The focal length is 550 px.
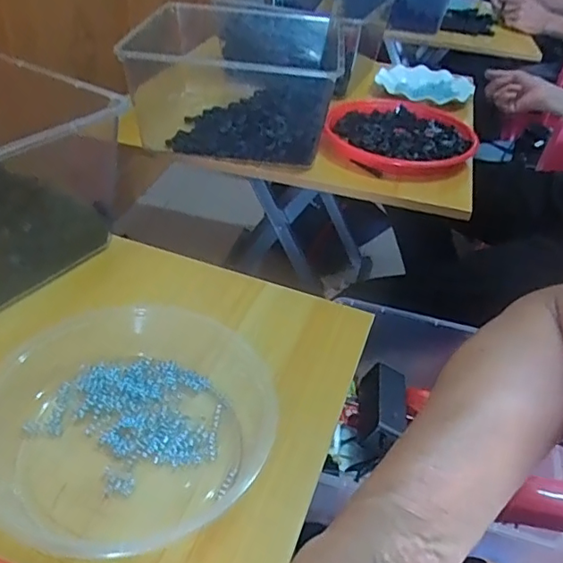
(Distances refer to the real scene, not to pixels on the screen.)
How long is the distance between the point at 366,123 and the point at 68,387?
0.671 metres

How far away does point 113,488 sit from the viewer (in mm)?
350

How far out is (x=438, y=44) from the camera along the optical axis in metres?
1.546

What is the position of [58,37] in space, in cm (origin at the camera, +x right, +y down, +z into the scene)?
(-44.3, -48.6, 110.0)

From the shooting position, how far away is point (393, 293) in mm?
869

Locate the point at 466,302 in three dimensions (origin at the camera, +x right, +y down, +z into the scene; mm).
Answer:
(285, 32, 848)

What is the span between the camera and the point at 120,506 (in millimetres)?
352

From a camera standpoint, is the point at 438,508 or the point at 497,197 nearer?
the point at 438,508

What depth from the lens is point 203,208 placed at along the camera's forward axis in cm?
160.5

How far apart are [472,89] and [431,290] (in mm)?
438

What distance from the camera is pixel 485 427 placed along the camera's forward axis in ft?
0.997

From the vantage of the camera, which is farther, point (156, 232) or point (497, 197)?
point (156, 232)

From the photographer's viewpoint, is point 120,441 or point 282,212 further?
point 282,212

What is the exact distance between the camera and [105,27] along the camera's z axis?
1418mm

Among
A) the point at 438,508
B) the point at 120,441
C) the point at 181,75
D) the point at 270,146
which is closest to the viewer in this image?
the point at 438,508

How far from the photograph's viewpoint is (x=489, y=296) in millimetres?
843

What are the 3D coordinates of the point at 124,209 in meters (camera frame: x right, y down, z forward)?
(-0.435, -0.199, 1.533)

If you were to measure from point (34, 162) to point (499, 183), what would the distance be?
682 mm

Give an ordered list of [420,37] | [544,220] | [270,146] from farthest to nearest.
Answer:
[420,37] → [544,220] → [270,146]

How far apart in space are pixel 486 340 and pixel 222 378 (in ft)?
0.630

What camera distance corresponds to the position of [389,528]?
9.89 inches

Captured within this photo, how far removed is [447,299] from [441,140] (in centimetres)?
24.9

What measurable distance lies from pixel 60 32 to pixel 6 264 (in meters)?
0.797
